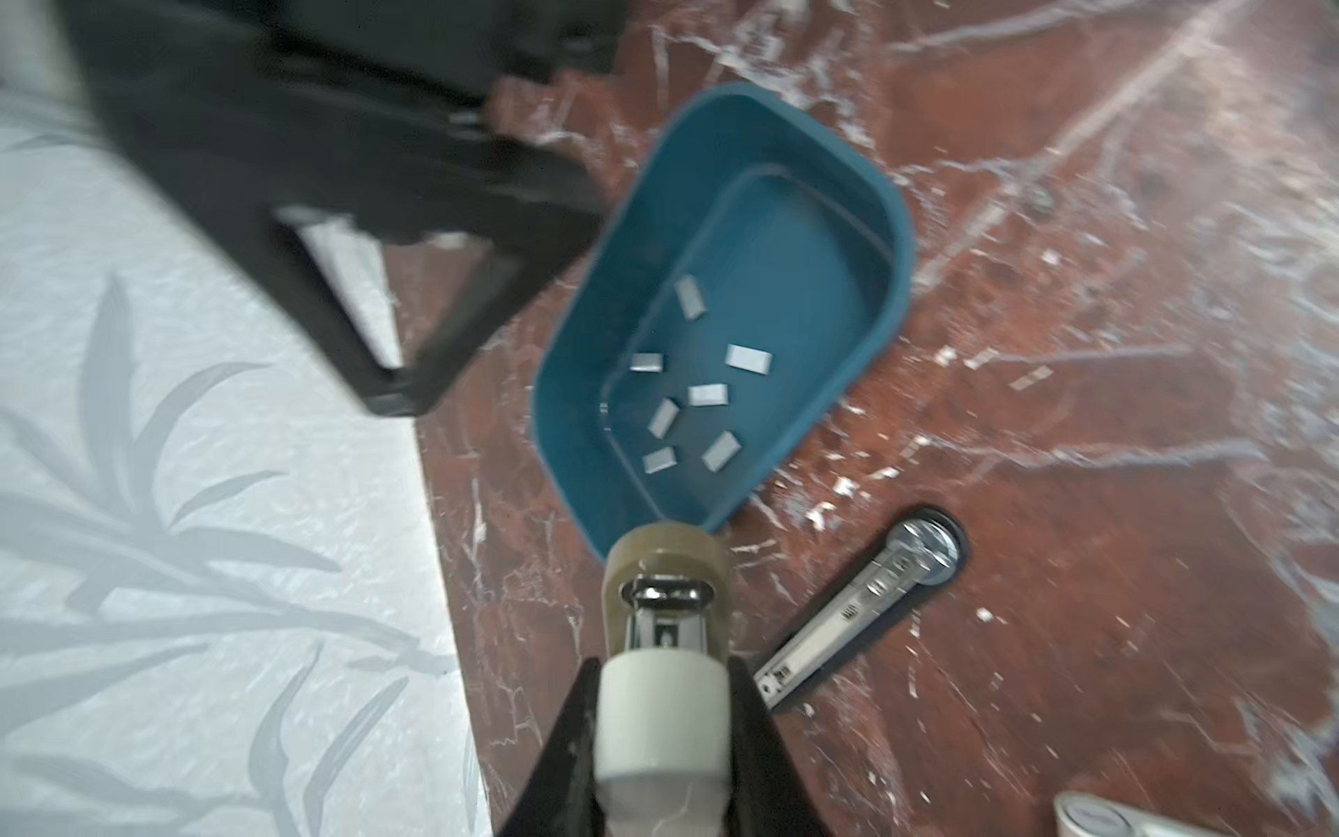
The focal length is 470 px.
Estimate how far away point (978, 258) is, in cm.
22.6
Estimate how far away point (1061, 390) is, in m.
0.21
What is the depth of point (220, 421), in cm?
49.9
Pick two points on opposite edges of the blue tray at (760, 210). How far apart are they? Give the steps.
Actual size: about 24.6 cm
Edges: (571, 511), (845, 145)
Size in the image = sqrt((845 - 571)^2 + (511 - 145)^2) = 457 px
